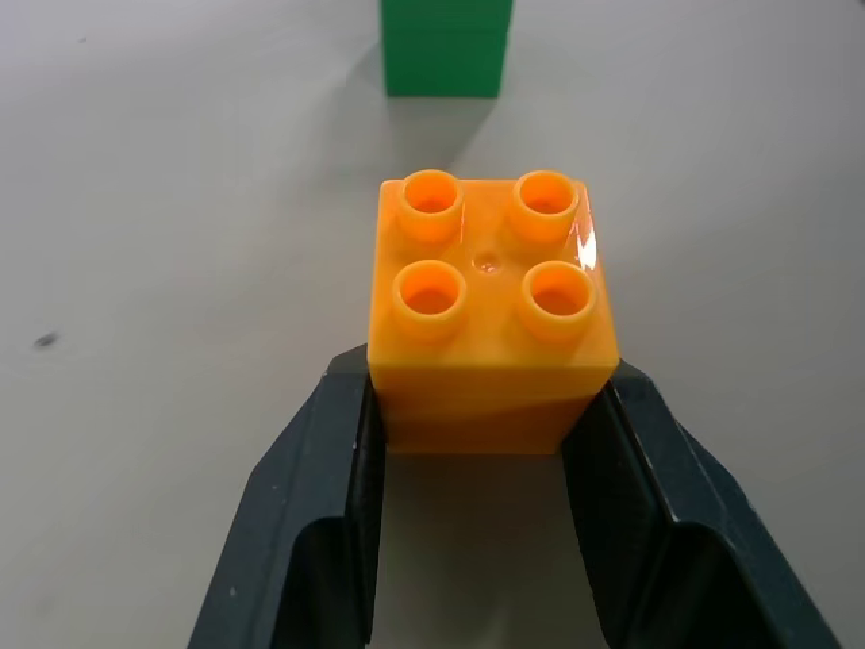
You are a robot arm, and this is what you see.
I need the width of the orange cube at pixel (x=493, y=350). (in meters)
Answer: 0.033 m
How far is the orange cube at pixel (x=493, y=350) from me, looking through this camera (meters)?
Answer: 0.070 m
